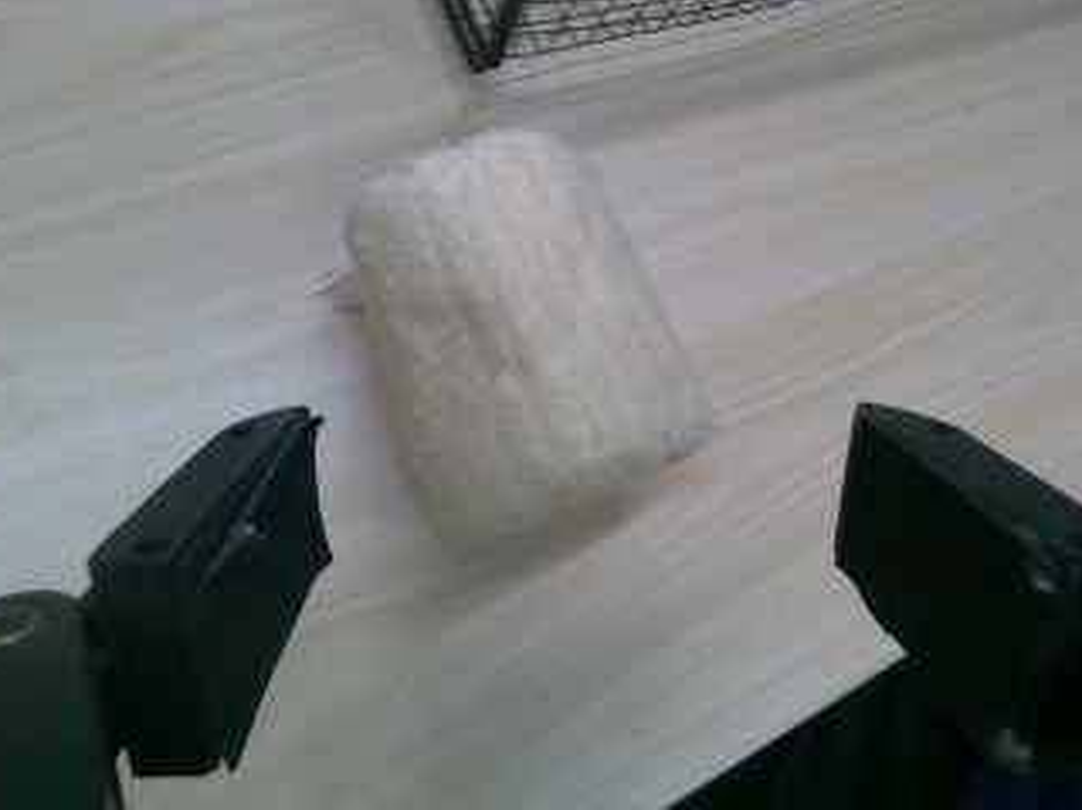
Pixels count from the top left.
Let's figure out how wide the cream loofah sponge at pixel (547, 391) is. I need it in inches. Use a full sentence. Measured across, the cream loofah sponge at pixel (547, 391) comes to 2.3 in.
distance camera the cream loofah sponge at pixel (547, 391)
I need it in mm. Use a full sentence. The cream loofah sponge at pixel (547, 391) lies at roughly 138 mm from the camera.
